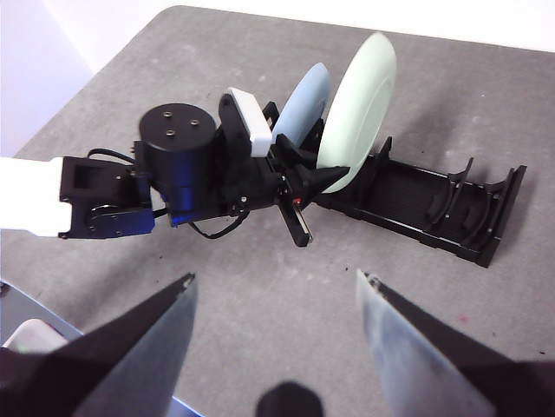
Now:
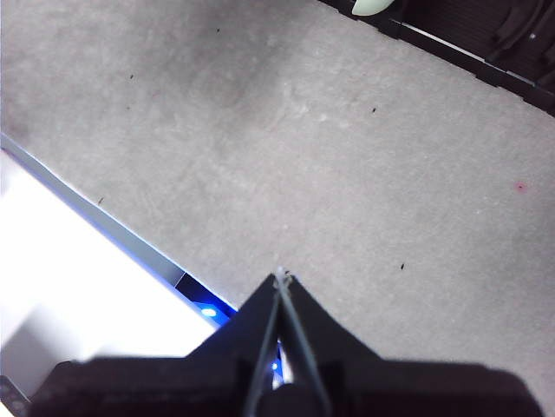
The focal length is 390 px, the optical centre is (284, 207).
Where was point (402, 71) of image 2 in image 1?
[363, 240]
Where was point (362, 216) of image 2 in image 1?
[349, 353]
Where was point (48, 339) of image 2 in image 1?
out of view
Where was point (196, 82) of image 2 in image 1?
[211, 257]
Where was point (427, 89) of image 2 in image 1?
[383, 252]
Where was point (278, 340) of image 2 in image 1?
on the gripper
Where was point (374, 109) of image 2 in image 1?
[346, 268]
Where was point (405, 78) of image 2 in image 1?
[365, 245]
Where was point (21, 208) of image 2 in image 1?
hidden
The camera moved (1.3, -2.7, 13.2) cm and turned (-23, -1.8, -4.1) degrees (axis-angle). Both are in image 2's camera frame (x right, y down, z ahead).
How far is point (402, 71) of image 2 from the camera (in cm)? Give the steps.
Match in image 1: (363, 240)
Lens distortion: small
With the camera's turn undone = (363, 240) rotated by (23, 1.8, 4.1) degrees = (383, 85)
Disparity in x = 383 - 402 = -19 px
Pixels from centre = 383 - 284 = 99 px
Depth = (focal length * move right - pixels from centre * move ahead) / disparity = (390 * 1.3 - 99 * 13.2) / (-19) = (507 - 1306.8) / (-19) = -799.8 / (-19) = 42.1 cm
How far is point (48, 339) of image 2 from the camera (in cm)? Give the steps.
Match in image 1: out of view, so can't triangulate
Depth by eye ~ 43.8 cm
